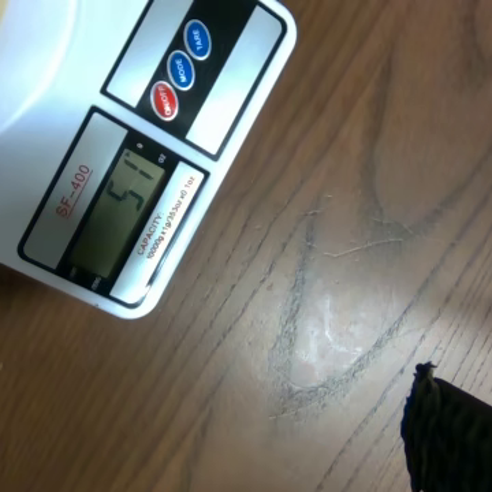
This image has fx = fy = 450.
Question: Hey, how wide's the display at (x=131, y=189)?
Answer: 0.7 inches

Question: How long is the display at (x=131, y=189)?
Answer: 2.0 inches

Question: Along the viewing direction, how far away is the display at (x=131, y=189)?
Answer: 7.3 inches

